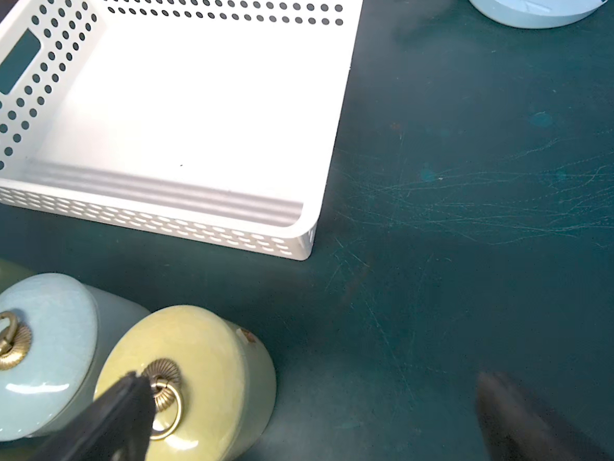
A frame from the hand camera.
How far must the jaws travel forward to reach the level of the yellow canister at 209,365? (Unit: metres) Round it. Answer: It's 0.06 m.
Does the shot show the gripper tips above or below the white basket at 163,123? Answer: The gripper tips appear below the white basket at 163,123 in the shot.
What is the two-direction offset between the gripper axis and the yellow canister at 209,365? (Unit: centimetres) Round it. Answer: The gripper should go 5 cm to the left and 6 cm down.
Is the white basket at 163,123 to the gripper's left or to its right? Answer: I'd say left.
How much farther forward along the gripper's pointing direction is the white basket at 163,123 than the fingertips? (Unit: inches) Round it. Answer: It's 12 in.
